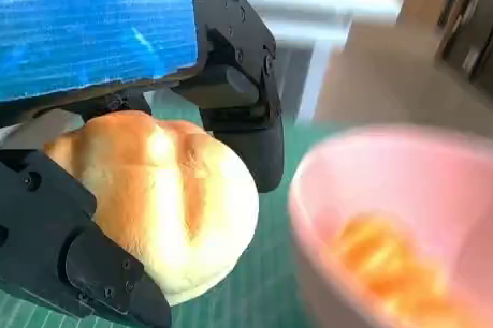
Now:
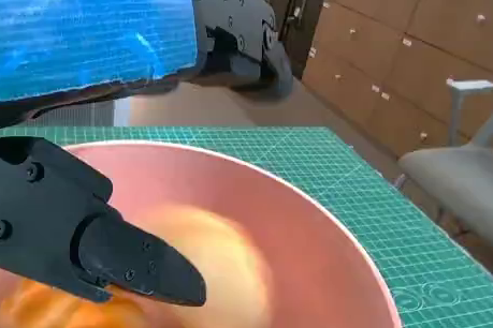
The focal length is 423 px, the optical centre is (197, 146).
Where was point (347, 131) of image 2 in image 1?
out of view
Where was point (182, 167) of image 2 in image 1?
[467, 164]
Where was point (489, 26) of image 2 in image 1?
out of view
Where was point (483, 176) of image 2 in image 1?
out of view
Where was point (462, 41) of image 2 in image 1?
out of view
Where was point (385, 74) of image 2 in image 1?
out of view
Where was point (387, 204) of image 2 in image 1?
out of view
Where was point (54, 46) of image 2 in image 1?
on the gripper
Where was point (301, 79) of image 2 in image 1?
out of view
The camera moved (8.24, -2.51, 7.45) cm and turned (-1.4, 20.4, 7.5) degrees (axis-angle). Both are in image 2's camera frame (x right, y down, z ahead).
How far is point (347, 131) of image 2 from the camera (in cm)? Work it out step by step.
Match in image 1: out of view, so can't triangulate
Depth ~ 201.7 cm
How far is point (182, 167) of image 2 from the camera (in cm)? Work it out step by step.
Match in image 1: (467, 164)
Lens distortion: small
Corrected for the turn = (467, 164) rotated by (1.4, -20.4, -7.5) degrees = (288, 130)
Parallax in x = 288 - 182 = 106 px
Pixels from centre = 288 - 197 = 91 px
Depth = (focal length * move right - pixels from centre * move ahead) / parallax = (423 * 8.24 - 91 * 7.45) / 106 = (3485.52 - 677.95) / 106 = 2807.57 / 106 = 26.5 cm
